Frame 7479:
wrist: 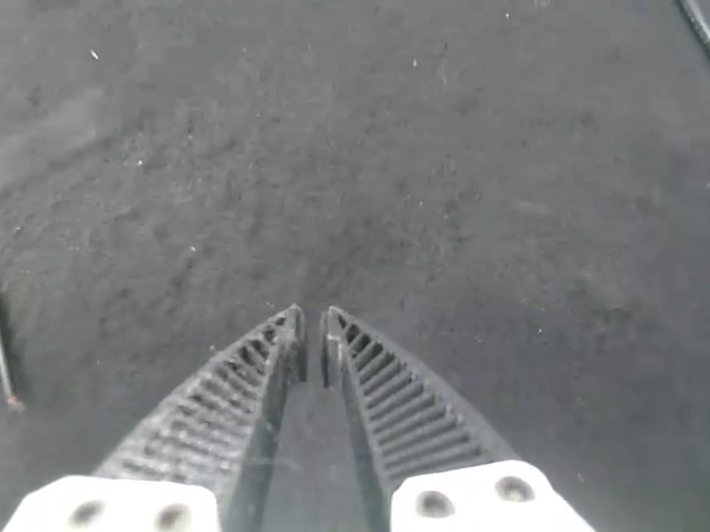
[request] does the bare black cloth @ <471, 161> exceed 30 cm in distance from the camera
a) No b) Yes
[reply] a) No
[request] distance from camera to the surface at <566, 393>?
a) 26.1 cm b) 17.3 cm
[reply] b) 17.3 cm
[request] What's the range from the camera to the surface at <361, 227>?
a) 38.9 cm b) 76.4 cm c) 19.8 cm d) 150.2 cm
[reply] c) 19.8 cm
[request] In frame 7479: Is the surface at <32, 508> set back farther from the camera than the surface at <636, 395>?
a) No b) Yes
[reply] a) No
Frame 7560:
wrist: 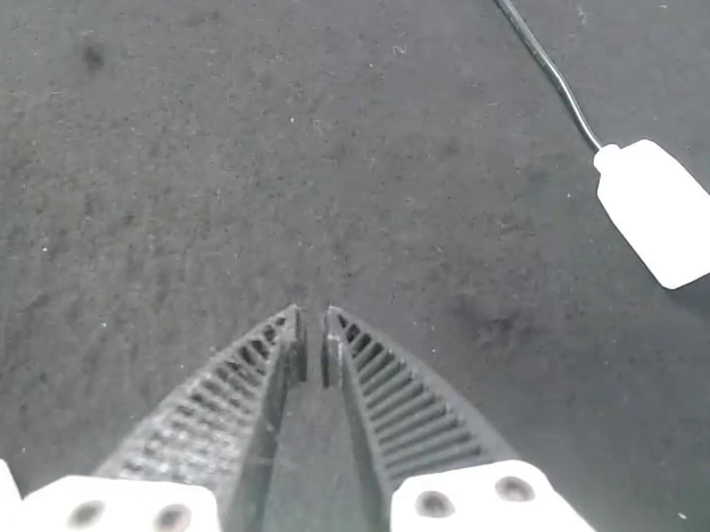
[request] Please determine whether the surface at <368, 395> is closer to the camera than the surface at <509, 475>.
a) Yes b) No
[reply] b) No
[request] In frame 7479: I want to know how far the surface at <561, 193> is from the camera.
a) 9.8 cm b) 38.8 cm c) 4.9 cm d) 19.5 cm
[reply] d) 19.5 cm
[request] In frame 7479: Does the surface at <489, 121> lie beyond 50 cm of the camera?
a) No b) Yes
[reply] a) No
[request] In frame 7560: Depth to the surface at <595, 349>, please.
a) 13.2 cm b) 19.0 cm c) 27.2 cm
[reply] b) 19.0 cm
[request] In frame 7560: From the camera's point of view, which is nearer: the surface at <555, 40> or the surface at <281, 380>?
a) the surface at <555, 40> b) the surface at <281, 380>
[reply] b) the surface at <281, 380>
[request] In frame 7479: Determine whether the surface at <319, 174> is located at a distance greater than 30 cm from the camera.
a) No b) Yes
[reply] a) No
